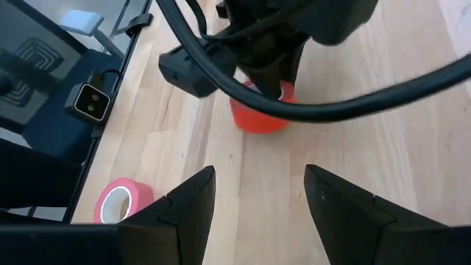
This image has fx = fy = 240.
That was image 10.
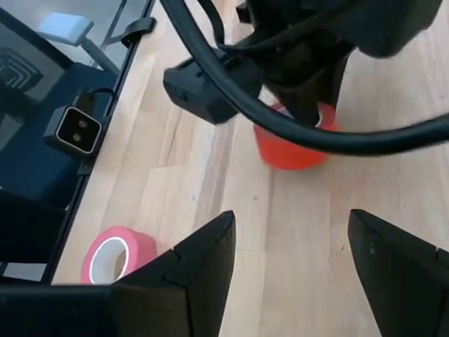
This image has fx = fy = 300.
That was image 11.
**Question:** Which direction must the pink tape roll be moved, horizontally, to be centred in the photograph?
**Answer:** right

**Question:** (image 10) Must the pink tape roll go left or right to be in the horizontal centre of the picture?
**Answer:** right

